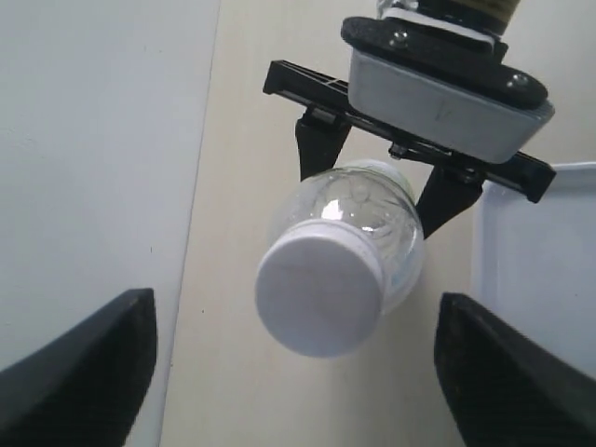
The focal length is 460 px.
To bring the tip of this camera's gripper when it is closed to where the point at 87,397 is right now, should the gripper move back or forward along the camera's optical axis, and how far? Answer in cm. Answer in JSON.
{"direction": "back", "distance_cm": 3.5}

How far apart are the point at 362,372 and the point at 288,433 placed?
2.79 inches

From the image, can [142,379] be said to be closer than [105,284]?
Yes

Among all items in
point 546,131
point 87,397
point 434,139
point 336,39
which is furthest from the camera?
point 336,39

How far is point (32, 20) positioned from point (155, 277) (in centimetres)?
22.3

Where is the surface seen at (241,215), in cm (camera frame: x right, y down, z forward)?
(-5.3, 1.2, 44.7)

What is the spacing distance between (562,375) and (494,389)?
0.047 feet

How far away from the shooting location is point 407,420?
0.304 m

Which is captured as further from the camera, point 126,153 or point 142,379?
point 126,153

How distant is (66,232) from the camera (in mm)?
336

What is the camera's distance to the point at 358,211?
0.169 meters

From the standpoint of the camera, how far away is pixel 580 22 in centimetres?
37.9

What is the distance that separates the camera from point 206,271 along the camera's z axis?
447 mm

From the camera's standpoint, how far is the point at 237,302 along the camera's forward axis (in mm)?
415

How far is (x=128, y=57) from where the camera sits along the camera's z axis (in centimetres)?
43.5

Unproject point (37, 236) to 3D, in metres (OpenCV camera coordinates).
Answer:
(-0.178, 0.023, 0.319)

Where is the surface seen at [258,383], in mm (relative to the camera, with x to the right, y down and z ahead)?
(-30, 144, 369)

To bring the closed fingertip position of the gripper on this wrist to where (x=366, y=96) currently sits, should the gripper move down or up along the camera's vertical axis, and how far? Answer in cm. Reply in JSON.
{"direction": "up", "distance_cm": 6.8}

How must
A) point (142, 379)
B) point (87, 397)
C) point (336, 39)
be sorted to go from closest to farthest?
point (87, 397) → point (142, 379) → point (336, 39)

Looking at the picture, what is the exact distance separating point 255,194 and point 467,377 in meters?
0.355

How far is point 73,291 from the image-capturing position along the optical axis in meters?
0.330

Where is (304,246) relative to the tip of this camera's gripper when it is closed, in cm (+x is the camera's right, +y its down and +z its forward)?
(0.1, -2.0, 0.2)

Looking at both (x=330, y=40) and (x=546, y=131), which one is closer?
(x=546, y=131)

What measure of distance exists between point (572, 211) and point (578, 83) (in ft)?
0.360

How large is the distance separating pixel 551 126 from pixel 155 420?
0.379m

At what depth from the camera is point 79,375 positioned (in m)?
0.081

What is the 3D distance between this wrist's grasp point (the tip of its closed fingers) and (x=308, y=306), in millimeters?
6
